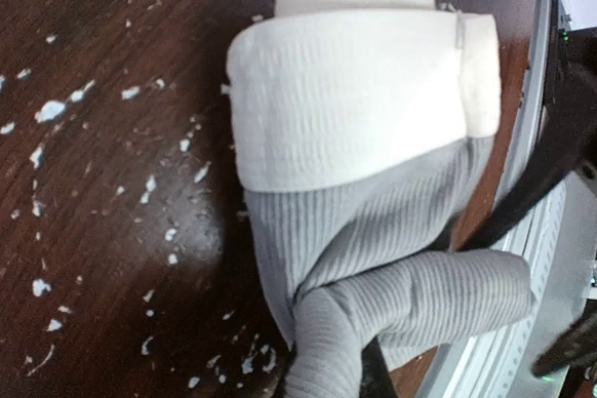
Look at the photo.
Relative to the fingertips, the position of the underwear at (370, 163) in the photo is higher.
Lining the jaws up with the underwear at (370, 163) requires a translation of 0.7cm to the right and 5.4cm up.
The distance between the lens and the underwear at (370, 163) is 7.8cm.
